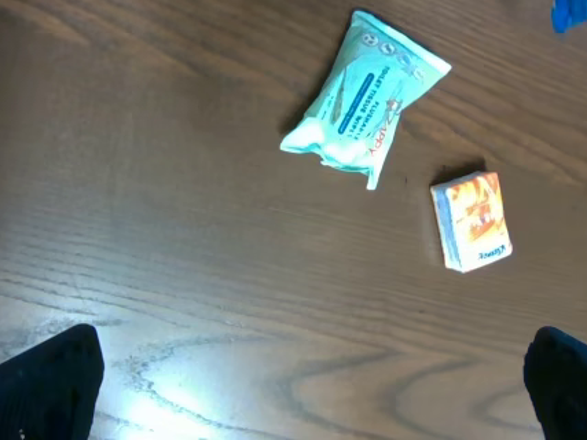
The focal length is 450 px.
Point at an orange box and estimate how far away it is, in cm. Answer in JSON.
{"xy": [468, 200], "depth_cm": 36.2}
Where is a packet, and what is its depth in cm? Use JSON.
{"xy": [385, 73], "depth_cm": 32.4}
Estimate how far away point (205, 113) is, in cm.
32.5
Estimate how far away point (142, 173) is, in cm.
31.4
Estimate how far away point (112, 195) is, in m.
0.308
